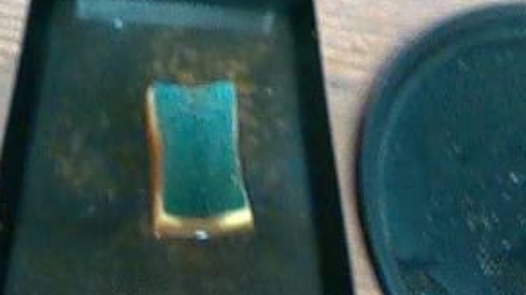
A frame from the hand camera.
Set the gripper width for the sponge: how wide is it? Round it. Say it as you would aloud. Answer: Five centimetres.
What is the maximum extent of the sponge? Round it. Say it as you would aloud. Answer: Nine centimetres.
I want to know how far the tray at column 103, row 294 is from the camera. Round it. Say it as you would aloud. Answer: Thirty-one centimetres.
